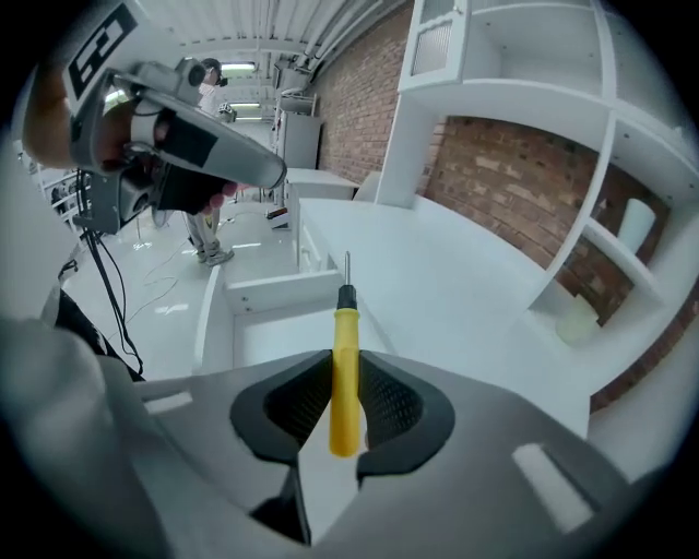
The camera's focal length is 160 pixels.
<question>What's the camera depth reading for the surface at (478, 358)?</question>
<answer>0.185 meters</answer>
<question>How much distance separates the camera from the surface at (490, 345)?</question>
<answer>0.205 meters</answer>
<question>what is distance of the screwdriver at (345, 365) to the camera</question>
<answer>0.109 meters</answer>
